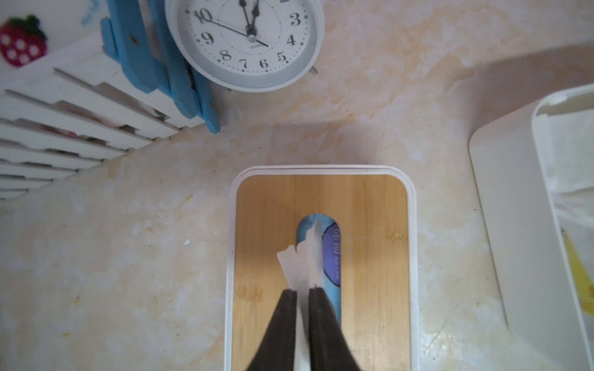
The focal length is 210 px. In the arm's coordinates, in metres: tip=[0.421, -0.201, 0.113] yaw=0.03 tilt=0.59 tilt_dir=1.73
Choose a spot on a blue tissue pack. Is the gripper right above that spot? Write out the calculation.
Blue tissue pack: pixel (332, 253)
Spot straight below the gripper: (301, 293)
Offset right in the image ≈ 0.017 m
Offset up in the image ≈ 0.013 m
Image right, in the arm's axes = (cos(yaw), sin(yaw)) = (cos(0.03), sin(0.03)) = (1.000, 0.030)
Image up, in the arm's axes = (-sin(yaw), cos(yaw)) = (-0.030, 1.000)
Move = offset right · image right + offset up · image up = 0.017 · (1.000, 0.030) + 0.013 · (-0.030, 1.000) = (0.017, 0.014) m
New position = tip + move = (0.421, -0.201) + (0.017, 0.014) = (0.438, -0.187) m
Distance to move = √(0.017² + 0.014²) = 0.022 m
Lined up (within 0.02 m)? 0.022 ≥ 0.02, so no
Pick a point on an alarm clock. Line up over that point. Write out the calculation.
Alarm clock: pixel (247, 38)
Spot straight below the gripper: (301, 293)
Offset right in the image ≈ -0.041 m
Offset up in the image ≈ 0.156 m
Image right, in the arm's axes = (cos(yaw), sin(yaw)) = (cos(0.03), sin(0.03)) = (1.000, 0.030)
Image up, in the arm's axes = (-sin(yaw), cos(yaw)) = (-0.030, 1.000)
Move = offset right · image right + offset up · image up = -0.041 · (1.000, 0.030) + 0.156 · (-0.030, 1.000) = (-0.046, 0.155) m
New position = tip + move = (0.421, -0.201) + (-0.046, 0.155) = (0.375, -0.046) m
Distance to move = √((-0.046)² + 0.155²) = 0.162 m
Lined up already (within 0.02 m)? 0.162 ≥ 0.02, so no
